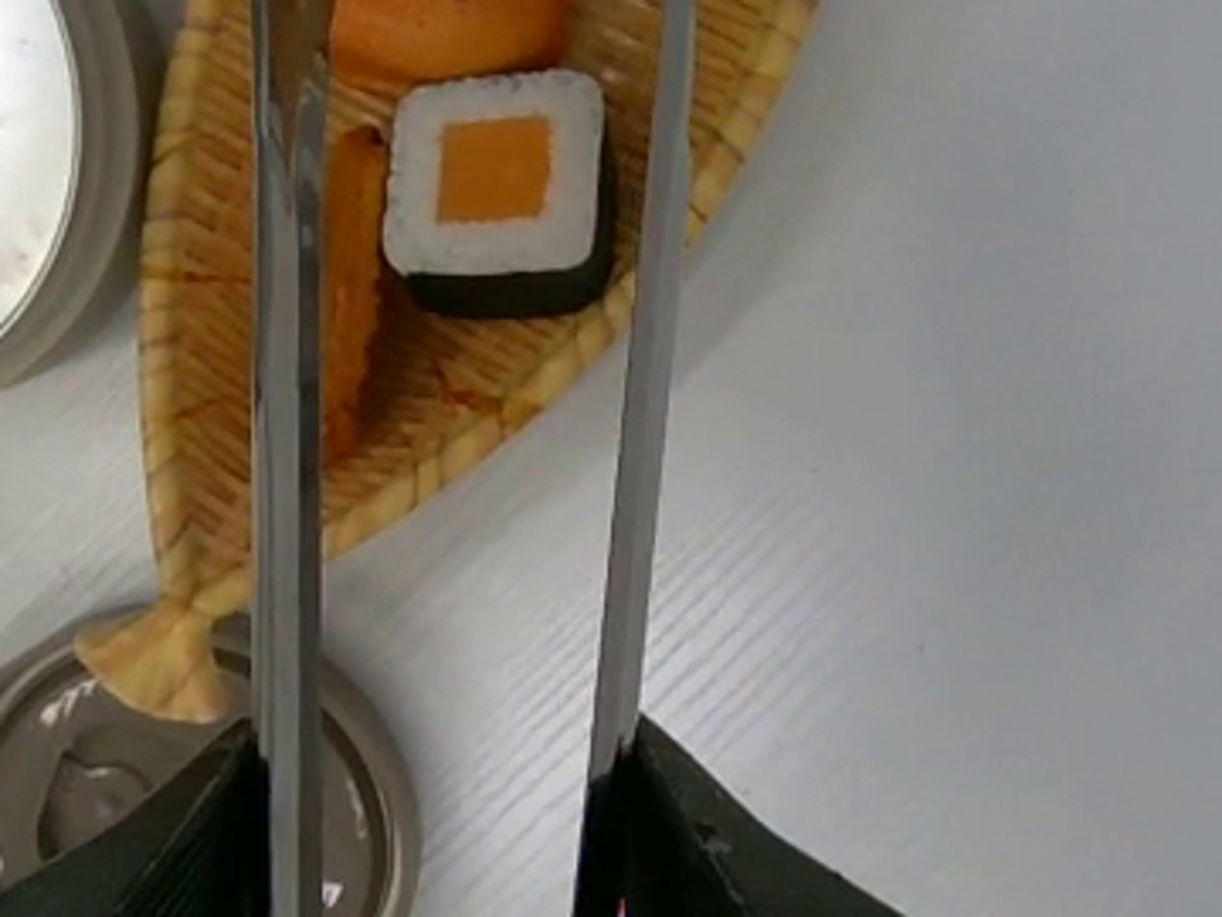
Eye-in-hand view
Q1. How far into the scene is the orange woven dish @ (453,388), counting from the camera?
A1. In this image, the depth of the orange woven dish @ (453,388) is roughly 26.9 cm.

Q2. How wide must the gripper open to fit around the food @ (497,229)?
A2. To fit around the food @ (497,229), the fingers should spread 4.2 cm.

